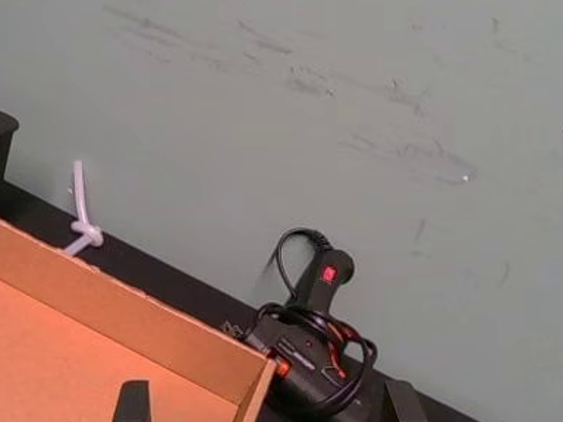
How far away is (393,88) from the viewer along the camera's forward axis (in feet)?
1.206

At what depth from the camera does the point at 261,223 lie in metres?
0.416

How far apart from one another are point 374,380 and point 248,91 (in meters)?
0.220

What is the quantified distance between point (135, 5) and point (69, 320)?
0.214 metres

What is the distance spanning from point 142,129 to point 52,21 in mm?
101

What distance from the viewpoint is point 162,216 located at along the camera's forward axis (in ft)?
1.422

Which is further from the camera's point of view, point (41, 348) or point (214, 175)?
point (214, 175)

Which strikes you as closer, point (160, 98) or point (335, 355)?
point (335, 355)

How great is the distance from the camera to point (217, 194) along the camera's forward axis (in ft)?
1.368

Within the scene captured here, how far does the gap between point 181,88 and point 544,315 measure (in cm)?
29.0

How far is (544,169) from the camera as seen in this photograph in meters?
0.364

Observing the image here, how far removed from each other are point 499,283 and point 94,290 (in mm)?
262

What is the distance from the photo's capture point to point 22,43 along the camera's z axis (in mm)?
419

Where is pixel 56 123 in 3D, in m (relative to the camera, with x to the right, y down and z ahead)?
(-0.172, -0.067, 0.433)

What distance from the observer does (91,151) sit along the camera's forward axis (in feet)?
1.416

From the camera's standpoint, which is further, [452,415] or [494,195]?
[452,415]

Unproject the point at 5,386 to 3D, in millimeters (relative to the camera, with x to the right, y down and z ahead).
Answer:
(-140, 89, 281)

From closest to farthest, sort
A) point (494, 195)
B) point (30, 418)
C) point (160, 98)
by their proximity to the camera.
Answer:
1. point (30, 418)
2. point (494, 195)
3. point (160, 98)

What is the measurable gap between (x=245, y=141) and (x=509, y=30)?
0.577ft

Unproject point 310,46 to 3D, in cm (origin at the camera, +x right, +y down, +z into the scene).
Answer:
(1.8, -10.5, 37.0)

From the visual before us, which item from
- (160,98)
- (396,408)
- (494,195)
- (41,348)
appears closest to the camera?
(396,408)

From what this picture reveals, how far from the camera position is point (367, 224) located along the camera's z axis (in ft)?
1.310

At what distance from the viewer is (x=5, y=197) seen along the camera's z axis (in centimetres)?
43.3
